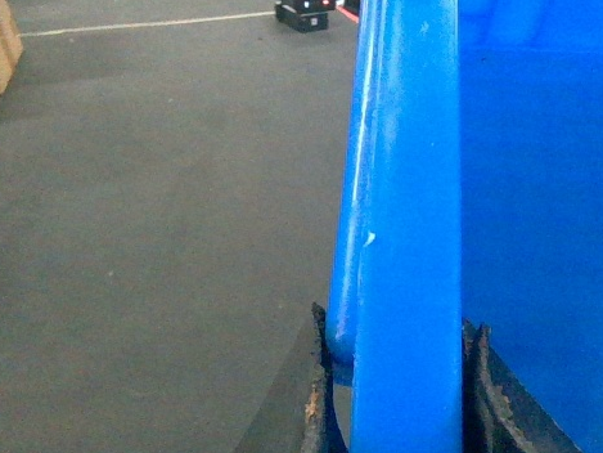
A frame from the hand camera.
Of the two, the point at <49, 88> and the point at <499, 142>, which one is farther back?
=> the point at <49, 88>
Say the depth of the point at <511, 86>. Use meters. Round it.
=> approximately 0.28 m
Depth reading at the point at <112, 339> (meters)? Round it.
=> approximately 0.49 m
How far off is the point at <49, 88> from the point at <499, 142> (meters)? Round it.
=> approximately 0.93 m
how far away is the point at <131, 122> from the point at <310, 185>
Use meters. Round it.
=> approximately 0.35 m
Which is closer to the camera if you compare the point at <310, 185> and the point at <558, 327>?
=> the point at <558, 327>
